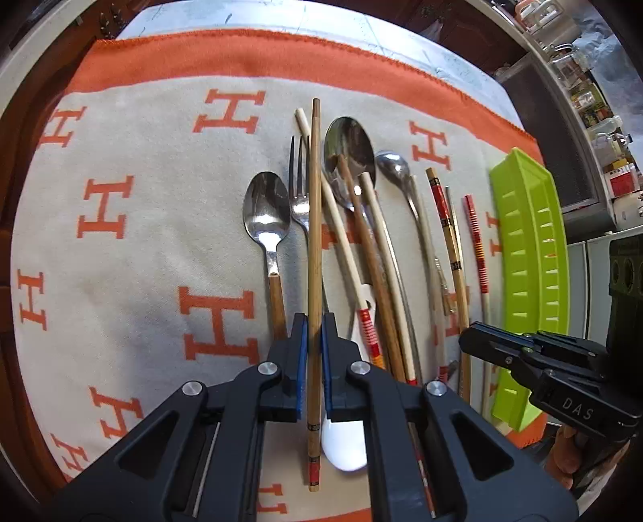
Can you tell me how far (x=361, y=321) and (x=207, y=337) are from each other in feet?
0.293

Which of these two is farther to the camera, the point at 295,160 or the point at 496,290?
the point at 496,290

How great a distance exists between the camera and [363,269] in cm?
15.3

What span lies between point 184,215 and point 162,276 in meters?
0.038

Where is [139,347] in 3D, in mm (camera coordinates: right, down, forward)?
(-104, 56, 111)

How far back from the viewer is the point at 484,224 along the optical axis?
191mm

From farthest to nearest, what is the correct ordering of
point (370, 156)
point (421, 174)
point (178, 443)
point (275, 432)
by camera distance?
1. point (421, 174)
2. point (370, 156)
3. point (275, 432)
4. point (178, 443)

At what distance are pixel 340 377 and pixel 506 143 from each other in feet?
1.165

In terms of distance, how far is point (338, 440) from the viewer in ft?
0.376

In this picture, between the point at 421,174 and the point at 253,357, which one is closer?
the point at 253,357

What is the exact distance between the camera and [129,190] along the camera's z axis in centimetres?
12.2

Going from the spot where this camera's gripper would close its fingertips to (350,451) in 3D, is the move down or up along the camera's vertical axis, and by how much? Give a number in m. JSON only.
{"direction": "down", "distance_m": 0.082}

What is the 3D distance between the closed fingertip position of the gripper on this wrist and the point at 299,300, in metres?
0.015

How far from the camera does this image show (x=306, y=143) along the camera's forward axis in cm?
15.4

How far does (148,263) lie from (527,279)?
294 millimetres

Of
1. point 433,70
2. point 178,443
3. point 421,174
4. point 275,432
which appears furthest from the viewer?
point 433,70

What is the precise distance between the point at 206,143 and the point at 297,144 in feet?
0.199

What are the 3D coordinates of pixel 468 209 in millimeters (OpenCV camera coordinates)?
(134, -38, 186)

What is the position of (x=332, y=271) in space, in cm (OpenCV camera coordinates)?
(1.0, 1.1, 14.7)

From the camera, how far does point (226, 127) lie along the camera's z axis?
144 millimetres

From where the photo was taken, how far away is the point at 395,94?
0.187 m

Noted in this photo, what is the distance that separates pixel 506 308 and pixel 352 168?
7.91 inches

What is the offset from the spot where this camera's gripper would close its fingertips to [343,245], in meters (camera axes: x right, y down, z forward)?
(0.017, -0.039, 0.015)

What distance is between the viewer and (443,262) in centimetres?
17.1

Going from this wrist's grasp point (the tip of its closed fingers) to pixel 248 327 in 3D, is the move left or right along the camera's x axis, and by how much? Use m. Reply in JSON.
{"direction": "left", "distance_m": 0.037}

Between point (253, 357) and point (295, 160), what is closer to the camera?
point (253, 357)

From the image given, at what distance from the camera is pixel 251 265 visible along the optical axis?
0.447ft
